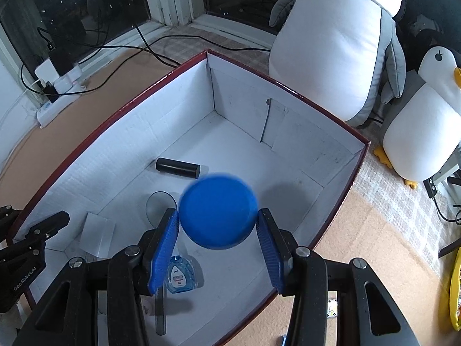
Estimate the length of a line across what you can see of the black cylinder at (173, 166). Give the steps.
Actual span ~ 5.5 cm
Edge pixels: (155, 163), (200, 172)
Span in pixels = sqrt((200 - 155)**2 + (172 - 163)**2) = 46 px
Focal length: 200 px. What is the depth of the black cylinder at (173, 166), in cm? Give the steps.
Depth = focal length * actual span / span in pixels = 200 * 5.5 / 46 = 23.9 cm
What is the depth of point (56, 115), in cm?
31.6
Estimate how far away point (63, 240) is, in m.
0.182
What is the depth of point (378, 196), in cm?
20.6
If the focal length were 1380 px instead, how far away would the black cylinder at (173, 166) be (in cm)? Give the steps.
Depth = focal length * actual span / span in pixels = 1380 * 5.5 / 46 = 165.0 cm
